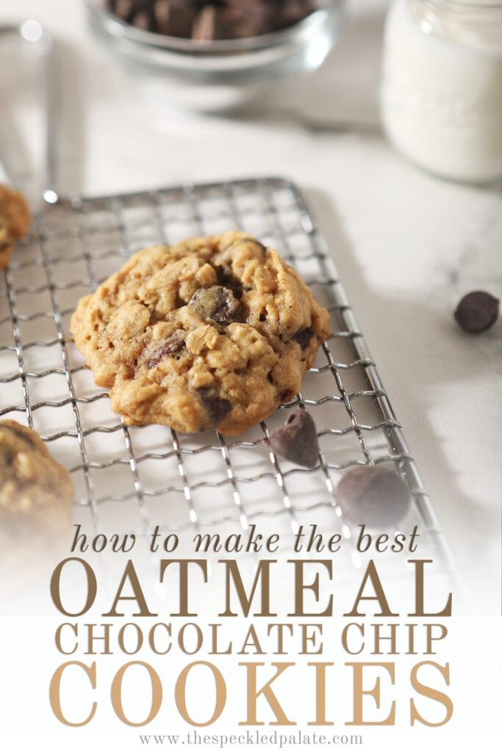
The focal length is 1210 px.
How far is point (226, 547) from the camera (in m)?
0.24
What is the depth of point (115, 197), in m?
0.32
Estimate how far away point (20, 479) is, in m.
0.23
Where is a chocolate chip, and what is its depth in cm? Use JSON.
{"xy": [373, 496], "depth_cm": 23.7}
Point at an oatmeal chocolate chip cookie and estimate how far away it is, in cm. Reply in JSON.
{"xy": [201, 333], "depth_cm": 25.4}
